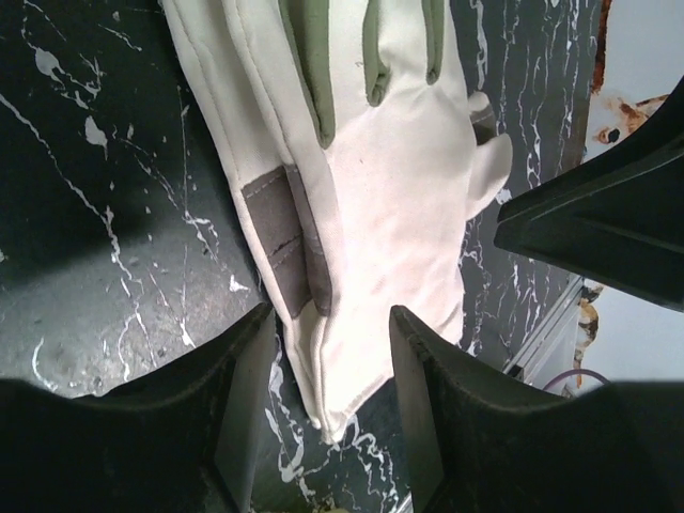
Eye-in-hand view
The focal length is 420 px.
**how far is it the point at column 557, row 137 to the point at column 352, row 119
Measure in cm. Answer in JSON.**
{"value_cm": 30.1}

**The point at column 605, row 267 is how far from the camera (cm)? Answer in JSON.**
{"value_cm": 18.7}

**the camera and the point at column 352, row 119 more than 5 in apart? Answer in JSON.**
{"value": true}

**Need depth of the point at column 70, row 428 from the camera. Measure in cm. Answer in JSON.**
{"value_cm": 4.1}

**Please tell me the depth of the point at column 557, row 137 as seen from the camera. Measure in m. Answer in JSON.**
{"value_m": 0.393}

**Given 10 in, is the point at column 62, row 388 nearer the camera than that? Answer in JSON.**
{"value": true}

